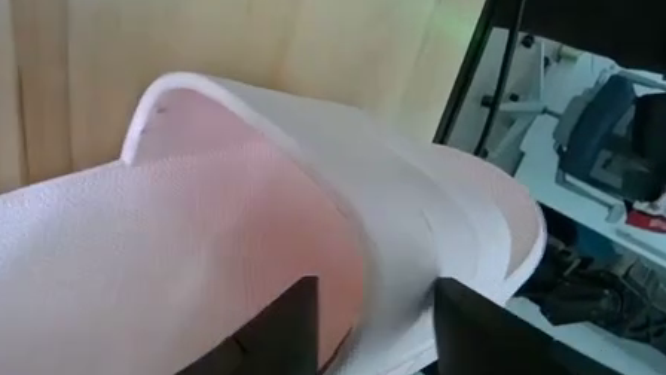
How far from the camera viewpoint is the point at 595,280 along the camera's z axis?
1.557 ft

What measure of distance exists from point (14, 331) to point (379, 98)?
0.177 meters

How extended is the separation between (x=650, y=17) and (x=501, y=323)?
595 millimetres

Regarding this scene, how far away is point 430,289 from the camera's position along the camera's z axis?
11.0cm

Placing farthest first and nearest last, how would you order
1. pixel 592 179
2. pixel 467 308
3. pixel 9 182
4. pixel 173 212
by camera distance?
pixel 592 179 > pixel 173 212 > pixel 9 182 > pixel 467 308

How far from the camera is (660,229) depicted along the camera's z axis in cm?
259.0

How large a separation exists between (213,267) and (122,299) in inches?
1.24

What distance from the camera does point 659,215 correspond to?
8.469 ft

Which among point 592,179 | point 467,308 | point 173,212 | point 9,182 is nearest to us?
point 467,308

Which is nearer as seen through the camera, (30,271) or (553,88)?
(30,271)

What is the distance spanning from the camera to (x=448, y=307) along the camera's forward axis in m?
0.091

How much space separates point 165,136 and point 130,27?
0.033 meters

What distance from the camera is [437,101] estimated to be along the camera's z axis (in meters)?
0.288

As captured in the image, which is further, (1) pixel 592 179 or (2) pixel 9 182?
(1) pixel 592 179

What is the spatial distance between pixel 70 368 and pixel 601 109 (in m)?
2.838

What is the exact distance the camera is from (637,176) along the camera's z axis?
100.55 inches

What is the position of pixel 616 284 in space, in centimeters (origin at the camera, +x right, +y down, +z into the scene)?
(28.1, 9.6, 46.4)

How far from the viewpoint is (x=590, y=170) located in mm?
2672

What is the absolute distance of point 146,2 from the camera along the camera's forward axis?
0.450ft

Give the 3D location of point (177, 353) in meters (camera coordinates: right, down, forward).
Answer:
(-0.052, 0.056, 0.159)

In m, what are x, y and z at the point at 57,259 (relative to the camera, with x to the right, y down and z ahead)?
(-0.083, 0.022, 0.144)

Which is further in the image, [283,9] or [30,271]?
[283,9]

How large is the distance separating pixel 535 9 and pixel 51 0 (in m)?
0.600
